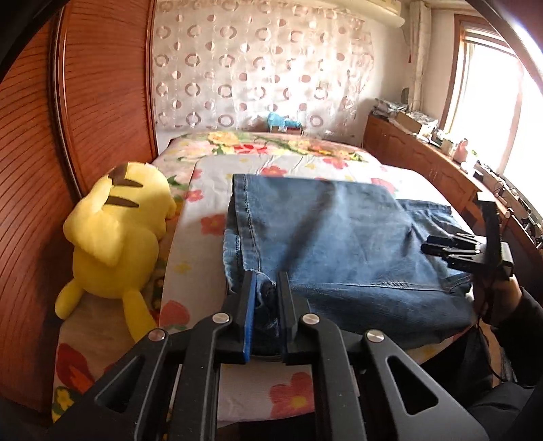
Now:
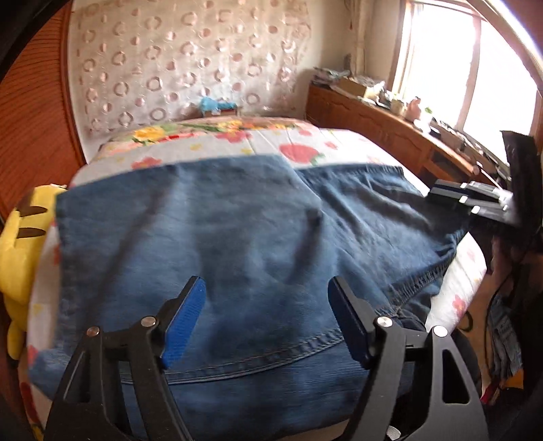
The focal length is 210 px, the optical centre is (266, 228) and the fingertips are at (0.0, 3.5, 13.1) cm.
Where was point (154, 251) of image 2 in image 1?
[332, 228]
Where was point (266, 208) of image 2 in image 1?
[386, 220]
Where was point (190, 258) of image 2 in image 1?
[352, 237]
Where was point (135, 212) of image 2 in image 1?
[309, 202]
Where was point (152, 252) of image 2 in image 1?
[332, 229]
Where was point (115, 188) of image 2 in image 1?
[289, 183]
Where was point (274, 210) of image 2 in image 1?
[390, 222]
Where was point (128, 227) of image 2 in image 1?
[306, 210]
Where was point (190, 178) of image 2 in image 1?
[342, 192]
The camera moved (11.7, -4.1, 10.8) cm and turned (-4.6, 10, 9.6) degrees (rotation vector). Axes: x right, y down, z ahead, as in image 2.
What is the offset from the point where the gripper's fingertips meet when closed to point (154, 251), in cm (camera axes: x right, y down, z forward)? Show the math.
Same point in image 1: (332, 228)
Lens distortion: too large to triangulate
Depth: about 13.8 cm
Right of the camera: about -8.3 cm
Down from the camera: about 1.7 cm
Offset = (right, down, depth) - fingertips = (-8.3, 1.7, 13.8) - (0.0, 3.5, 13.1) = (-8.3, -1.8, 0.7) cm
Is that point where the fingertips would close? no
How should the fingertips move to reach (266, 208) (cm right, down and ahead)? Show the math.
Same point in image 1: (386, 220)
Lens distortion: too large to triangulate
Depth: about 18.5 cm
Right of the camera = (x - centre x) * depth / focal length = (266 - 266) * 18.5 / 210 = 0.0 cm
Down from the camera = (y - centre y) * depth / focal length = (208 - 228) * 18.5 / 210 = -1.8 cm
Offset = (right, down, depth) - fingertips = (0.0, -1.8, 18.5) - (0.0, 3.5, 13.1) = (0.0, -5.3, 5.4) cm
Is that point where the fingertips would close? no
